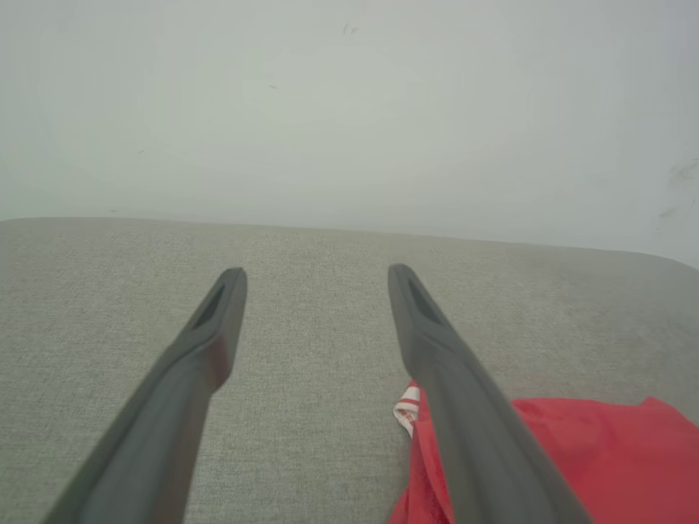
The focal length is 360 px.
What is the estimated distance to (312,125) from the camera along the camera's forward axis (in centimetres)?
58.4

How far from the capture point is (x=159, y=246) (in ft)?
1.312

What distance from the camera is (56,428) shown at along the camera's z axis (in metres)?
0.208

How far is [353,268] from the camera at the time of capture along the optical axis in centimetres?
40.6

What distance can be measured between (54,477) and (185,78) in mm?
532

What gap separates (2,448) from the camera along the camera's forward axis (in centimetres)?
19.4

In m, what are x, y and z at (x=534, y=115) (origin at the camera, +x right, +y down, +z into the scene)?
(0.322, -0.257, 0.624)

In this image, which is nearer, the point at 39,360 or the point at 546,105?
the point at 39,360

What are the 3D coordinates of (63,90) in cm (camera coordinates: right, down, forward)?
(-43.8, -26.3, 51.0)

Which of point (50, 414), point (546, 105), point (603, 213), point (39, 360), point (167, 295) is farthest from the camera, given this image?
point (603, 213)

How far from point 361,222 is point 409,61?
0.282m

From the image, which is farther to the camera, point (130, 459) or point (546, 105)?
point (546, 105)

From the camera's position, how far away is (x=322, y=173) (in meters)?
0.628

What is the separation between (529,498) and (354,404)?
21.4 centimetres

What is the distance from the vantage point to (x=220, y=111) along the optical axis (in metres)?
0.556

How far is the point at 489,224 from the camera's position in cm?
73.2

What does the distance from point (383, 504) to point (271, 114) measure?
542 millimetres

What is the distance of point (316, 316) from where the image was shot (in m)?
0.327

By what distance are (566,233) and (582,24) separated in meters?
0.393

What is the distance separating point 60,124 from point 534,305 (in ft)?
2.374

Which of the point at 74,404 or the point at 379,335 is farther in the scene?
the point at 379,335

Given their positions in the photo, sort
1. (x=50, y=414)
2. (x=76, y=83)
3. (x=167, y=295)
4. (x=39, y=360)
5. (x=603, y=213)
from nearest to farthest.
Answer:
(x=50, y=414) < (x=39, y=360) < (x=167, y=295) < (x=76, y=83) < (x=603, y=213)

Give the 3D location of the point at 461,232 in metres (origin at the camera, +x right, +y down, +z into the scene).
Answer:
(0.224, -0.061, 0.732)
